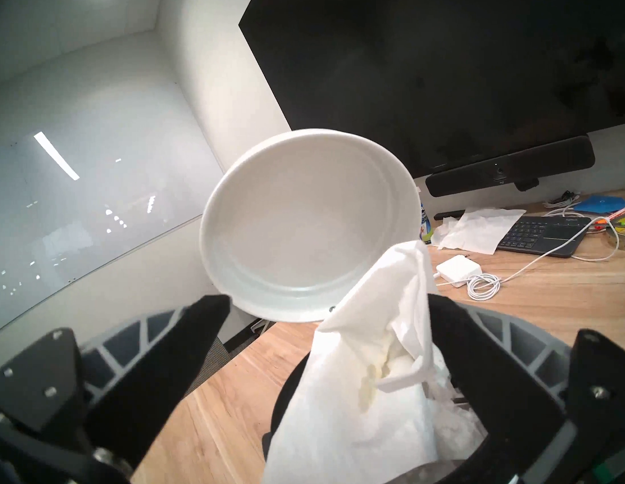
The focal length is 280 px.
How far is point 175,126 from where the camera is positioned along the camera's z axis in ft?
7.54

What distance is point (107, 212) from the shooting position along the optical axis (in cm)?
201.8

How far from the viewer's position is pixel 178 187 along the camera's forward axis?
2303 mm

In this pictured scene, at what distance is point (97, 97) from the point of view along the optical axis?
6.448 ft

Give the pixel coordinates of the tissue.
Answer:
[361, 390]

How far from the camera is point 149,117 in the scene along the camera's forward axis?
2.19 meters

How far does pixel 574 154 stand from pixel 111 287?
2672mm

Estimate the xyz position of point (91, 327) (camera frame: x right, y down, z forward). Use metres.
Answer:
(-1.680, 0.659, 1.920)

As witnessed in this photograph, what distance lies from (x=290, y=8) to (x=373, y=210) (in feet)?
3.43

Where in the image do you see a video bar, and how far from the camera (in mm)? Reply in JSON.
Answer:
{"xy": [508, 177], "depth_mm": 659}

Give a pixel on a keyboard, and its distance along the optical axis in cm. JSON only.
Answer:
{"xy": [543, 236], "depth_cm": 56.2}

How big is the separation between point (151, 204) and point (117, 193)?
0.908 feet

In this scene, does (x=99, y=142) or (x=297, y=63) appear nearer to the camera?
(x=297, y=63)

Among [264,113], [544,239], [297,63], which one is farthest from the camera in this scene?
[264,113]

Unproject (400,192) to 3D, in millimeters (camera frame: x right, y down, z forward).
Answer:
(69, -39, 214)

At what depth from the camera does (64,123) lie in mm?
1840

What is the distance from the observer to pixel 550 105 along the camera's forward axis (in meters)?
0.50

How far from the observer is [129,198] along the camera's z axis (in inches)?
82.86

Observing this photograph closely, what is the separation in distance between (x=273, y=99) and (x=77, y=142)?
5.597 ft

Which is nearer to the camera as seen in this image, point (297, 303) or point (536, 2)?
point (297, 303)
